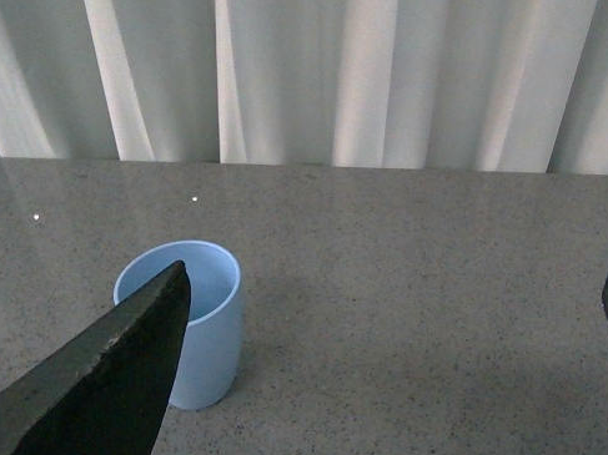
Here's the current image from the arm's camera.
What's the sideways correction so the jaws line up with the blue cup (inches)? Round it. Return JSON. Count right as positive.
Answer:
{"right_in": -4}
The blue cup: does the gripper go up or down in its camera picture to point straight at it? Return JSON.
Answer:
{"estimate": "down"}
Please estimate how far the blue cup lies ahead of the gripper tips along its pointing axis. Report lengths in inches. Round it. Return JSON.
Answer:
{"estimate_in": 6}
